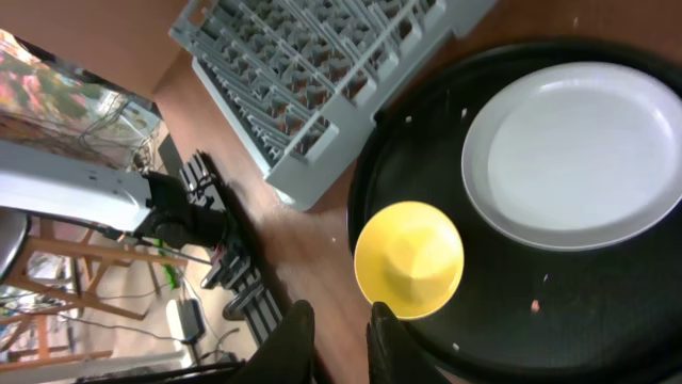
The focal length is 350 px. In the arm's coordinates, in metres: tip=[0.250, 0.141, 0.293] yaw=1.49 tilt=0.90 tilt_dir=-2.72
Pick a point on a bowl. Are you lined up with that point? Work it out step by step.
Bowl: pixel (410, 259)
Going straight down, the gripper lands at: (498, 311)
Error right in the image ≈ -0.087 m
Error up in the image ≈ 0.056 m
Image right, in the arm's axes = (cos(yaw), sin(yaw)) = (cos(1.49), sin(1.49)) = (0.081, 0.997)
Image up, in the arm's axes = (-sin(yaw), cos(yaw)) = (-0.997, 0.081)
Move = error right · image right + error up · image up = -0.087 · (0.081, 0.997) + 0.056 · (-0.997, 0.081) = (-0.063, -0.082) m
New position = tip + move = (0.250, 0.141) + (-0.063, -0.082) = (0.187, 0.059) m
Length of the move = √((-0.063)² + (-0.082)²) = 0.103 m
Lined up (within 0.02 m)? 0.103 ≥ 0.02, so no
